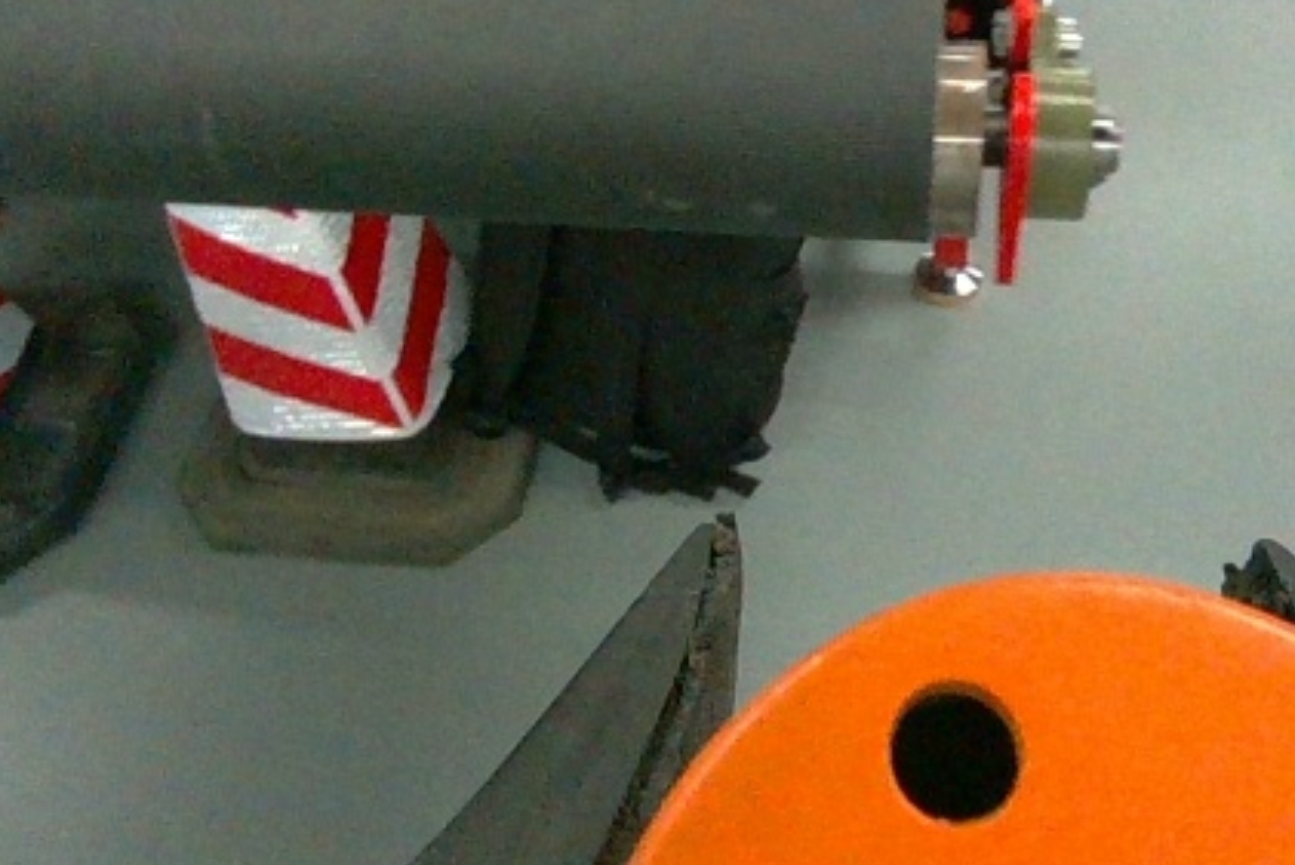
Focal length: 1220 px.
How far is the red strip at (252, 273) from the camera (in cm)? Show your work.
Actual size ~ 15.0 cm
Endpoints: (177, 242), (342, 311)
Apparent size = sqrt((342 - 177)**2 + (311 - 242)**2) = 179 px
Depth = focal length * actual size / apparent size = 1220 * 15.0 / 179 = 102.2 cm
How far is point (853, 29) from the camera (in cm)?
50.6
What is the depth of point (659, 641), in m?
0.083
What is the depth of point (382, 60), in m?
0.508
